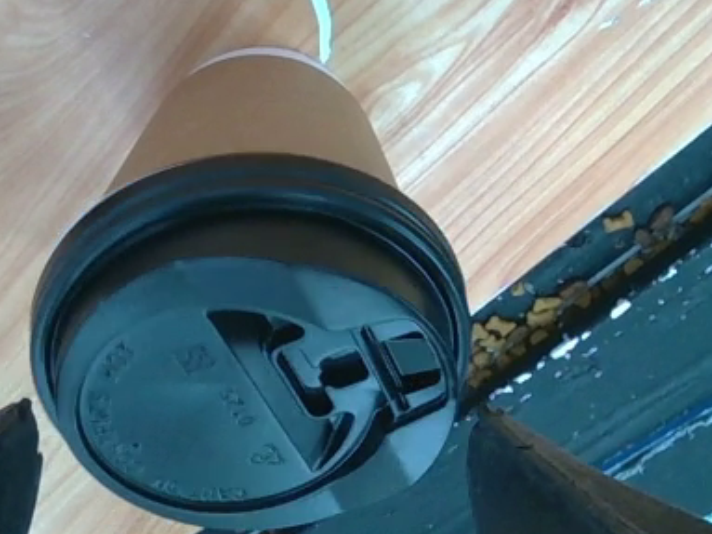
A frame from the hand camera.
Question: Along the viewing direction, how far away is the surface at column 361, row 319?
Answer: The depth is 13.9cm.

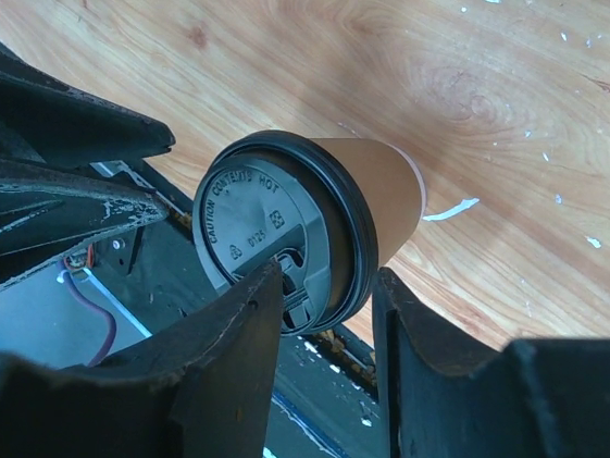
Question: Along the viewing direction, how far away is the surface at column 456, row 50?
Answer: The depth is 22.5cm.

